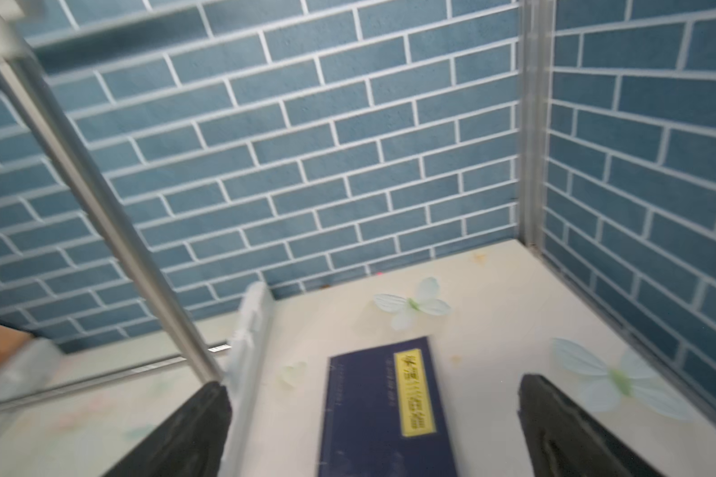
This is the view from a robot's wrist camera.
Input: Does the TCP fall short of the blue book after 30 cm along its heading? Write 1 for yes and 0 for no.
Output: 0
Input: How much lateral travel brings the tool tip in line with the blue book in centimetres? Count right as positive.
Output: 1.7
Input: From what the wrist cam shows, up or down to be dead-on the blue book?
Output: down
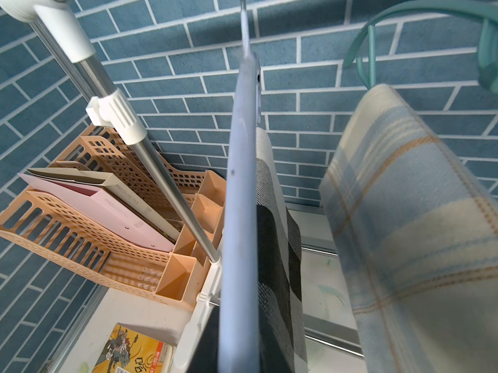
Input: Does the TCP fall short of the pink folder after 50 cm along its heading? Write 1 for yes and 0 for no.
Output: 0
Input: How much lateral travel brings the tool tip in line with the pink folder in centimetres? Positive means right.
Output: -22.9
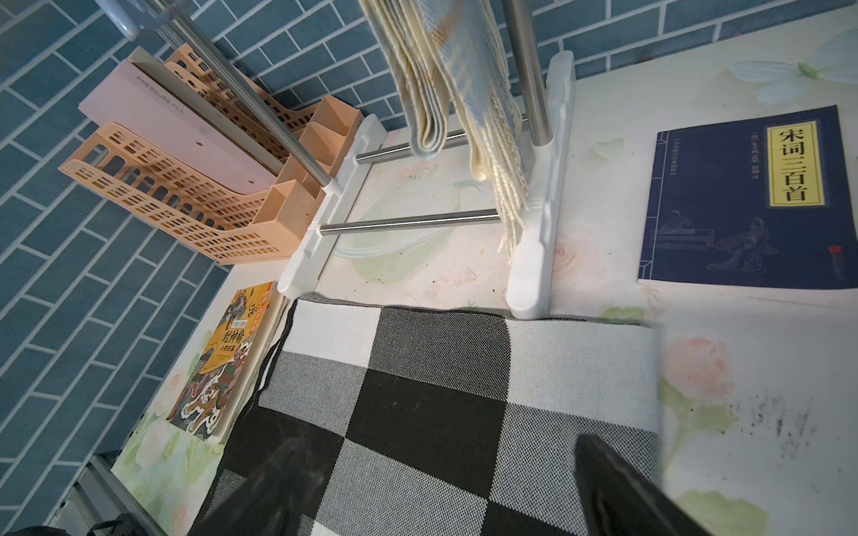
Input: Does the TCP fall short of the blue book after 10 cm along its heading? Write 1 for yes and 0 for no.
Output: 1
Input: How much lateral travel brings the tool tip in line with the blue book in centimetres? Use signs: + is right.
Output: 27.9
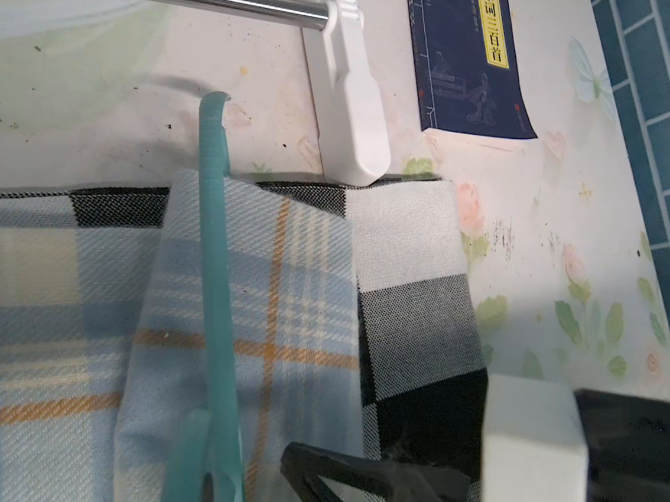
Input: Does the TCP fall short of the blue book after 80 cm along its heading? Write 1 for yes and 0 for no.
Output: 0
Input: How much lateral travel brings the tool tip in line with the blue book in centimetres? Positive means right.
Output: 16.4
